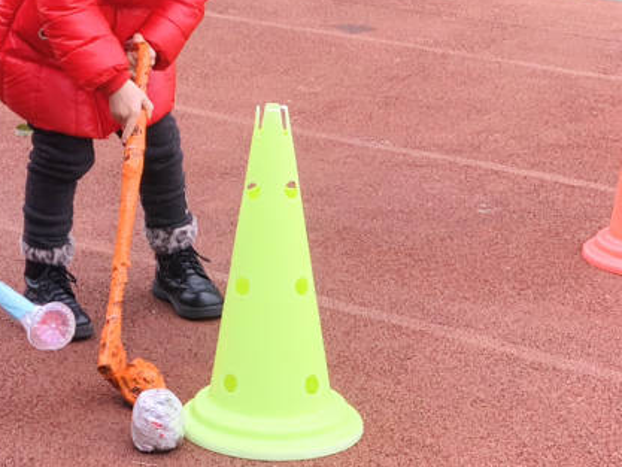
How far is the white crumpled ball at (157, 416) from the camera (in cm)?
330.9
